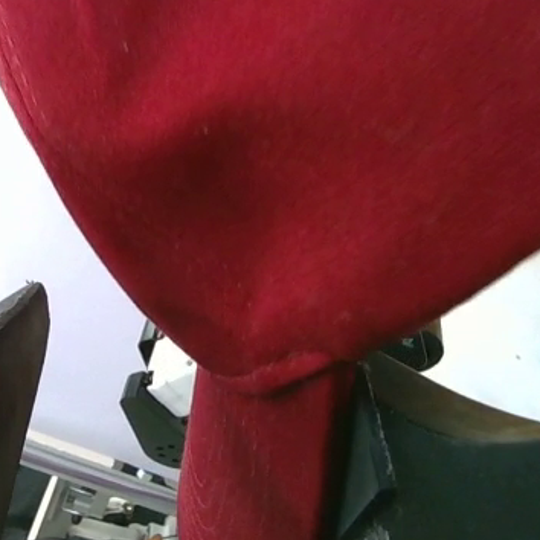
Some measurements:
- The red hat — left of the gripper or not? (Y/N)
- N
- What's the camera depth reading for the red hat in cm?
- ~7.2 cm
